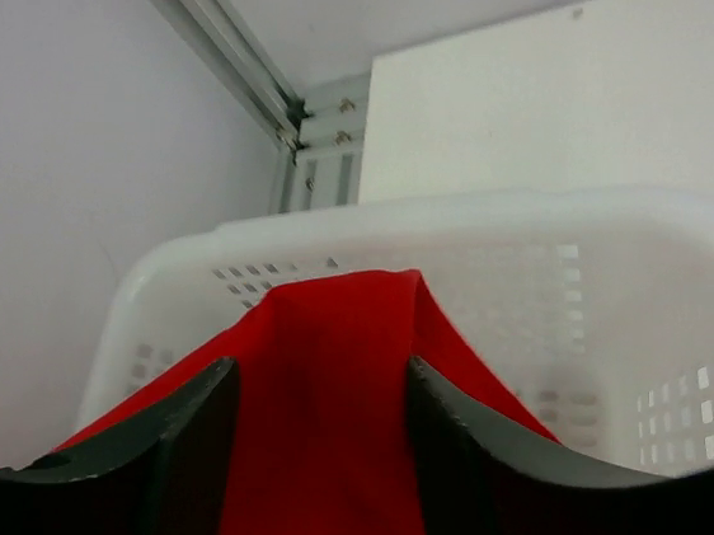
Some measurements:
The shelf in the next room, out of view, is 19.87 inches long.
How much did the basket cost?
Can't tell from the photo.
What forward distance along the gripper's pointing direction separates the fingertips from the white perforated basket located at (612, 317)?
35 millimetres
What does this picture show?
Two dark gripper fingers are at a piece of red fabric in front of a white plastic basket with holes, with pale panels and a metal frame behind it.
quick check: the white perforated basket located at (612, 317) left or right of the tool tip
right
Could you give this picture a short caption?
Red fabric held over a white basket
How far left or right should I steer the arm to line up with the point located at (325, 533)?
right by 3 millimetres
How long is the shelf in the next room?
The shelf in the next room is 19.87 inches long.
